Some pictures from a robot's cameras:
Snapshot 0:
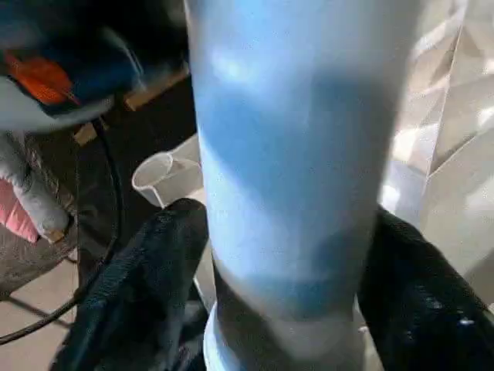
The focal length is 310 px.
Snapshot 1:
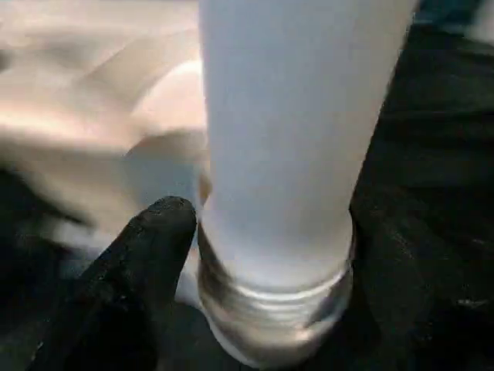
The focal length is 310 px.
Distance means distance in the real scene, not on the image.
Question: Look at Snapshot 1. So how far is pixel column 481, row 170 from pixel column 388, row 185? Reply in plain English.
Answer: I'd say 7.9 centimetres.

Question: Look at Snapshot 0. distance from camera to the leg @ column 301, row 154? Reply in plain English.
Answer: About 6.2 centimetres.

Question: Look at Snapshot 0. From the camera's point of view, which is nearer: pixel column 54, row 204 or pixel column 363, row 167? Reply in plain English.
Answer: Pixel column 363, row 167, it seems.

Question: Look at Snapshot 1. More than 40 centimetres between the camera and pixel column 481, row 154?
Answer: Nope

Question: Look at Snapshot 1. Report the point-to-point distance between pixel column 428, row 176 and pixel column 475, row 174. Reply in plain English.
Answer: Around 3.7 centimetres.

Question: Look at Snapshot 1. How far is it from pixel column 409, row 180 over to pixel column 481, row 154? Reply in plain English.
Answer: My estimate is 7.7 centimetres.

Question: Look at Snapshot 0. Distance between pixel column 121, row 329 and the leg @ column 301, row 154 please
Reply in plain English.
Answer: Approximately 5.0 centimetres.

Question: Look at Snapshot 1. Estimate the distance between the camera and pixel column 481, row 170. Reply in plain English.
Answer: Estimated at 22.6 centimetres.

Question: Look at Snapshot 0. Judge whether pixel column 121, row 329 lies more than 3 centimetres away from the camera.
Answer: Yep

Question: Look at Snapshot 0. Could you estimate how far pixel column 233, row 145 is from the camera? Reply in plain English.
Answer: The depth is 6.5 centimetres.

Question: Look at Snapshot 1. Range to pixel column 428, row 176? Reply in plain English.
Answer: The camera is 22.1 centimetres from pixel column 428, row 176.

